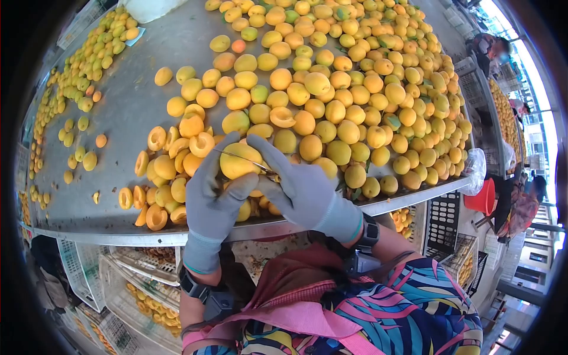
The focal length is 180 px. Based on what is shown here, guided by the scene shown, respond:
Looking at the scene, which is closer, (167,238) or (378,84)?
(167,238)

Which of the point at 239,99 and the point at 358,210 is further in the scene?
the point at 239,99

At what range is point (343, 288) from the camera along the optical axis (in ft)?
0.86

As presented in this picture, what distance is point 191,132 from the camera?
27.7 centimetres

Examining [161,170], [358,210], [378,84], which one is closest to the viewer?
[358,210]

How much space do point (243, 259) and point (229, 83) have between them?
67.5 centimetres

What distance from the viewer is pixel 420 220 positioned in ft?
1.97

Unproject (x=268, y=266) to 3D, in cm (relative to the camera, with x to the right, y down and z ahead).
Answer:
(-5.8, 20.8, 42.1)

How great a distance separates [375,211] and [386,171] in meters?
0.12

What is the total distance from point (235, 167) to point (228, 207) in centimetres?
4.7

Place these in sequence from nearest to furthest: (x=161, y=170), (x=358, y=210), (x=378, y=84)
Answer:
(x=358, y=210) → (x=161, y=170) → (x=378, y=84)

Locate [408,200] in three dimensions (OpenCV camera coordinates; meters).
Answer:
(0.263, 0.038, 0.351)

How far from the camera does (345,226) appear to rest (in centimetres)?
22.8

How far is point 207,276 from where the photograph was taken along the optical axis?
207 mm

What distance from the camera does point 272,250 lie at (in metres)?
0.74

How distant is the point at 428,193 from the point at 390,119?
208 millimetres

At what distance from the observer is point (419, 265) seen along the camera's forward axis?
0.22m

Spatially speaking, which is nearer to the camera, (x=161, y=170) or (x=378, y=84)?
(x=161, y=170)

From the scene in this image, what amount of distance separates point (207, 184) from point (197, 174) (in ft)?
0.06

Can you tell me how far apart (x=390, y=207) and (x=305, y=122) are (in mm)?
246

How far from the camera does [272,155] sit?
0.20 m

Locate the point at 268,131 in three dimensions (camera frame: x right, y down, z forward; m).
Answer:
(-0.042, -0.092, 0.308)

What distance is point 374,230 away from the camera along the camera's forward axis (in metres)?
0.24
